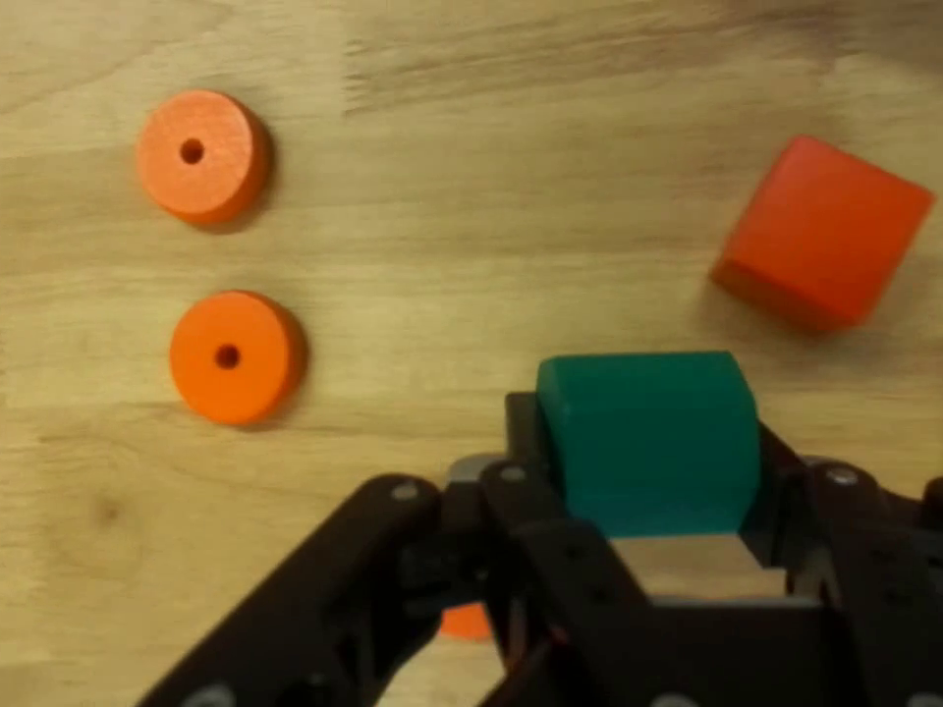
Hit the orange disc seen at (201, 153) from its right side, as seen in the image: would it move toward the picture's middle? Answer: no
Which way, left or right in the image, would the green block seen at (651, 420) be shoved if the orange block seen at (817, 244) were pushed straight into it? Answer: left
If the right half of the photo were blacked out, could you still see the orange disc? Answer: yes
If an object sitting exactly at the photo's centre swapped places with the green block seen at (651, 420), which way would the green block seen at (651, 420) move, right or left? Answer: left
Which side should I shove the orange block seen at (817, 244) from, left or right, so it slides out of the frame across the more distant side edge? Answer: right
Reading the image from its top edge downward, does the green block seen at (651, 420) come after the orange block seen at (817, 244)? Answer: yes
